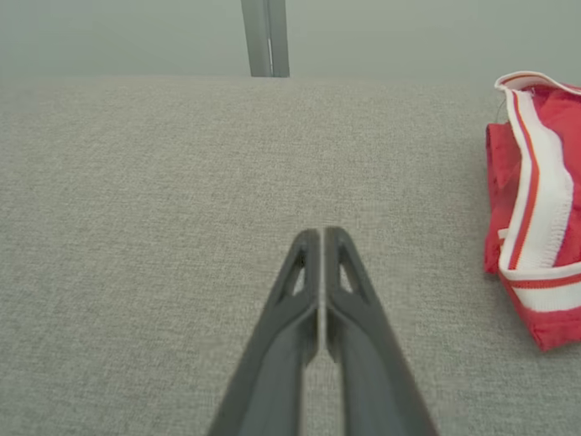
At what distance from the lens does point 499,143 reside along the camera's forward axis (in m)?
0.233

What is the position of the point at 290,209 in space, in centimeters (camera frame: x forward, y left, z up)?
(24.6, 0.0, 0.5)

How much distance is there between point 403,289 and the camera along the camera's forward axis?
20.2 cm

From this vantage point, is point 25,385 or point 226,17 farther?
point 226,17

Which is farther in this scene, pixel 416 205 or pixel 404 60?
pixel 404 60

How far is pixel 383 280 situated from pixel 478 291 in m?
0.046

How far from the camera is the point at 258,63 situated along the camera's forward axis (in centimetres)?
71.6

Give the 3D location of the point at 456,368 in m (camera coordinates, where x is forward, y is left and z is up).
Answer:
(0.174, -0.071, -0.064)

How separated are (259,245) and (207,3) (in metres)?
0.572

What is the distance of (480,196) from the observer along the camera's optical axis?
0.816 feet

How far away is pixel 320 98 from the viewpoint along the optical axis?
0.365m

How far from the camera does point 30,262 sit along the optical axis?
0.766 ft

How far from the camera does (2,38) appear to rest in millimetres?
734

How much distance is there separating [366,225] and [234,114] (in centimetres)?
17.1

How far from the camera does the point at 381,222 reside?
234 mm

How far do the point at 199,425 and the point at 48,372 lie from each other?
7.5 cm

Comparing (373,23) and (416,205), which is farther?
(373,23)

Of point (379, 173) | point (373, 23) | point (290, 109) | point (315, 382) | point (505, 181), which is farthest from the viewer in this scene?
point (373, 23)

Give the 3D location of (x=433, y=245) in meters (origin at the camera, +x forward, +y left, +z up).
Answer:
(0.221, -0.077, -0.015)

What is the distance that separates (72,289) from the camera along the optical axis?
0.218 metres

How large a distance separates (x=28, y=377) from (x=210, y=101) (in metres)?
0.260

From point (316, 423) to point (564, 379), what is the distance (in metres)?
0.106

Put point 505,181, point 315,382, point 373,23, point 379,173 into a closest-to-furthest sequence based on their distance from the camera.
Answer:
point 315,382 < point 505,181 < point 379,173 < point 373,23
